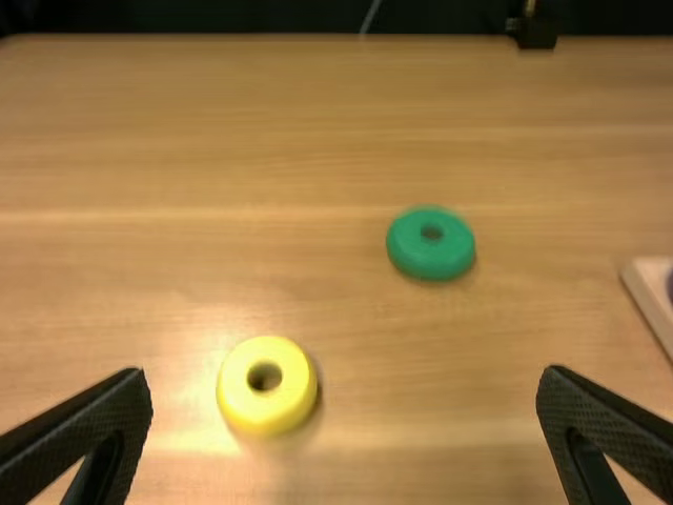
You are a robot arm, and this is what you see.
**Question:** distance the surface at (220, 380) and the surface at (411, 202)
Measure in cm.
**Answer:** 19.4cm

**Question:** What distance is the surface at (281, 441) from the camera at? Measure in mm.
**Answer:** 196mm

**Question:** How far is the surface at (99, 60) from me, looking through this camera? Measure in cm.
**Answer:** 49.5cm

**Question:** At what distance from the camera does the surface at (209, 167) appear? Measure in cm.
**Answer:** 34.8cm

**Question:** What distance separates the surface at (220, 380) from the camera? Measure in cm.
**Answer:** 19.7cm

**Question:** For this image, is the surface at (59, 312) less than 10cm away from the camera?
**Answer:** no

